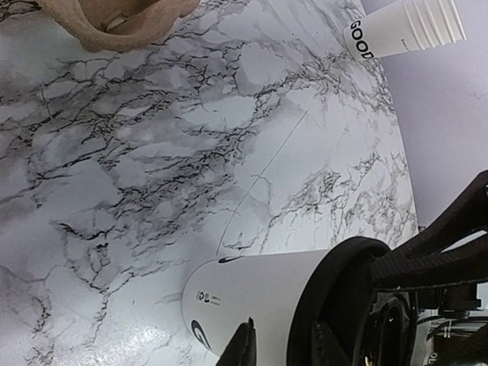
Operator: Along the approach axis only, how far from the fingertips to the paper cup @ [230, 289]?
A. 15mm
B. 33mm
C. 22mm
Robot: B.
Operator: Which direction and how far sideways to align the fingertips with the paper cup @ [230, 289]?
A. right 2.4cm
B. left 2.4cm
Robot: B.
